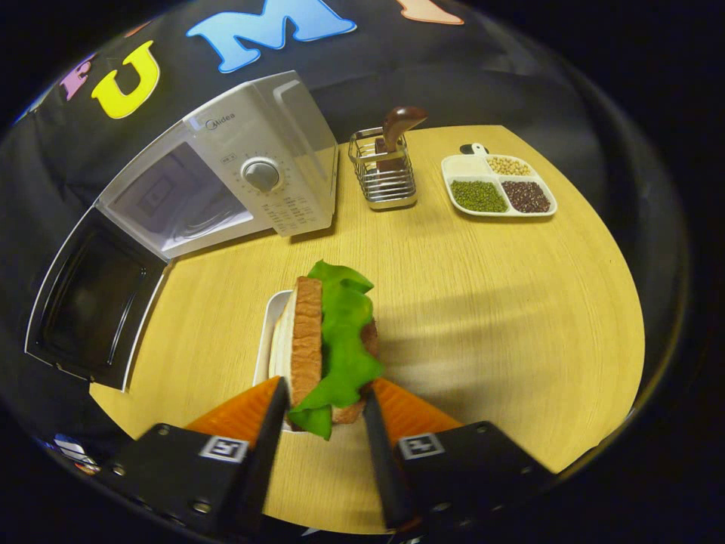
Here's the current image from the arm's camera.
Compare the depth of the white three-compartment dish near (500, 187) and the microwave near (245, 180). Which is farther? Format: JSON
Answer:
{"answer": "white three-compartment dish"}
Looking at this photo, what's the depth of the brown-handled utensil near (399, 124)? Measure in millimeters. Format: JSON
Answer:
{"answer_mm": 174}
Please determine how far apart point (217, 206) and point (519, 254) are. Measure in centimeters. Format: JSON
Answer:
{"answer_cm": 48.7}
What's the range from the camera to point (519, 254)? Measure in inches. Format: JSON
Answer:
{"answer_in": 10.0}
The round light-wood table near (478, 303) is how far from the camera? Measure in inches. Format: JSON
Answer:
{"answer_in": 9.4}
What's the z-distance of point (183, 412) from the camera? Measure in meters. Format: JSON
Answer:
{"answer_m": 0.231}
